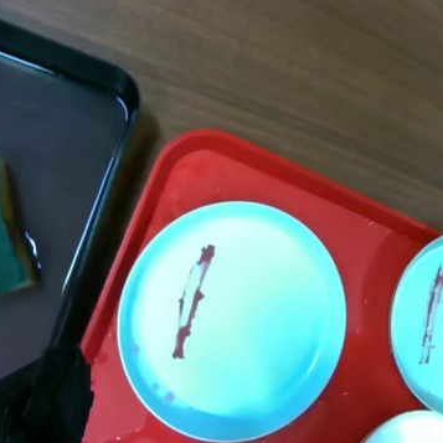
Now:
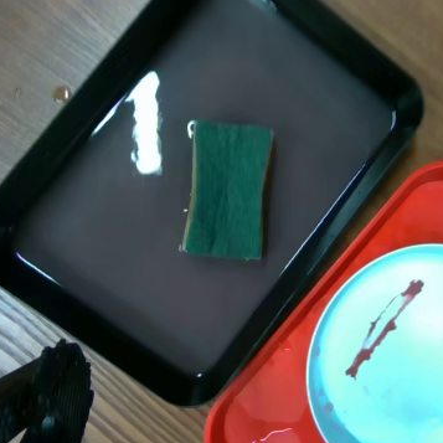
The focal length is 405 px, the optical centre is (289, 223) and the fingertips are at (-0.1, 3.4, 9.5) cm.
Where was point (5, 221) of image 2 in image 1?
out of view
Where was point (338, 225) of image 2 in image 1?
[101, 220]
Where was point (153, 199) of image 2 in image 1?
out of view
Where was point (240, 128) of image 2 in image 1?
out of view
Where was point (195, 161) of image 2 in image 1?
out of view
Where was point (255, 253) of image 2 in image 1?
[19, 278]
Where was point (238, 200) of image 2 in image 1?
out of view
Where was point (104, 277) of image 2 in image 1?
out of view
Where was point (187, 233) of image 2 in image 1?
out of view
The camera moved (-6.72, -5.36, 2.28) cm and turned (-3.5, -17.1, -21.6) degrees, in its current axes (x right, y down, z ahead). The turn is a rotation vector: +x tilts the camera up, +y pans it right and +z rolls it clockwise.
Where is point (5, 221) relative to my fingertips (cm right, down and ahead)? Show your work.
In image 1: out of view, so can't triangulate
Estimated depth ≈ 26.6 cm
Right of the camera ≈ -18.9 cm
Down from the camera ≈ -0.1 cm
Offset = (right, down, depth) - fingertips = (-18.9, -0.1, 26.6) - (-0.1, 3.4, 9.5) = (-18.8, -3.5, 17.1) cm
Would closing now pinch that exact spot? no
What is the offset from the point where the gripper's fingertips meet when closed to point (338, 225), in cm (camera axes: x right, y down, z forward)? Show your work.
In image 1: (101, 220)
Lens distortion: small
Corrected for the turn = (101, 220) rotated by (3.5, 17.1, 21.6) degrees = (248, 155)
Shift in x = 248 - 338 = -90 px
Pixels from centre = 248 - 289 = -41 px
Depth = (focal length * move right - pixels from centre * move ahead) / shift = (405 * (-6.72) - (-41) * 2.28) / (-90) = (-2721.6 - (-93.48)) / (-90) = -2628.12 / (-90) = 29.2 cm
Right of the camera = (x - centre x) * depth / focal length = (338 - 289) * 29.2 / 405 = 3.5 cm
Down from the camera = (y - centre y) * depth / focal length = (225 - 223) * 29.2 / 405 = 0.1 cm
Offset = (right, down, depth) - fingertips = (3.5, 0.1, 29.2) - (-0.1, 3.4, 9.5) = (3.6, -3.3, 19.7) cm
Would closing now pinch that exact spot? no
